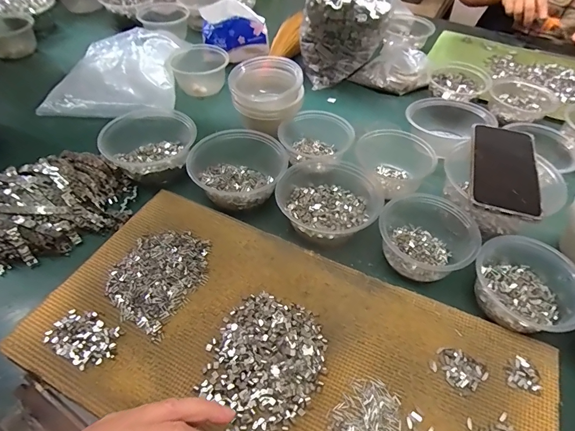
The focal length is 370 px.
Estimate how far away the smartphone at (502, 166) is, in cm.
46.1
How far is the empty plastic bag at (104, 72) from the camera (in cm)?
74.9
